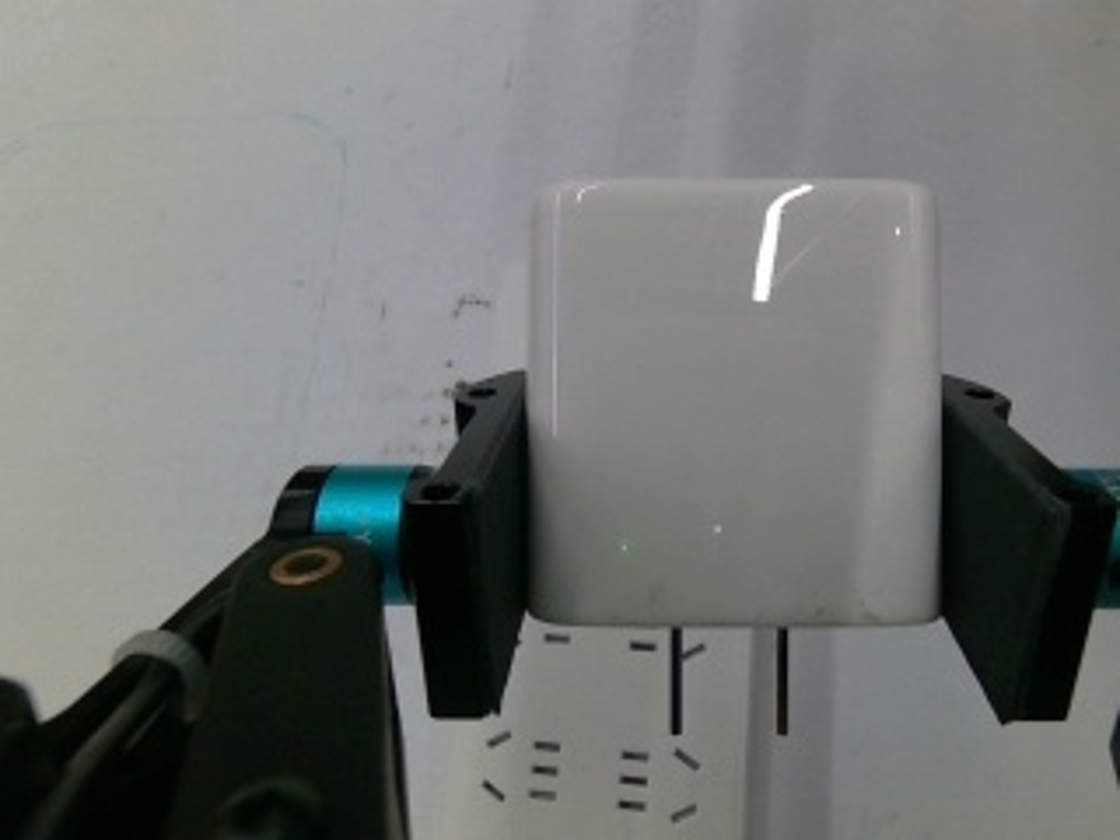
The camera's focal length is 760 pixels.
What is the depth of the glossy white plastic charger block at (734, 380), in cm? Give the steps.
Actual size: about 4.6 cm
Edges: (734, 183), (734, 624)
Apparent size = 624 - 183 = 441 px
Distance from the camera = focal length * actual size / apparent size = 760 * 4.6 / 441 = 7.9 cm
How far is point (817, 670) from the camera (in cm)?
23.4
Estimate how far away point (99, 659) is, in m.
0.270
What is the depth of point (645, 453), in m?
0.078
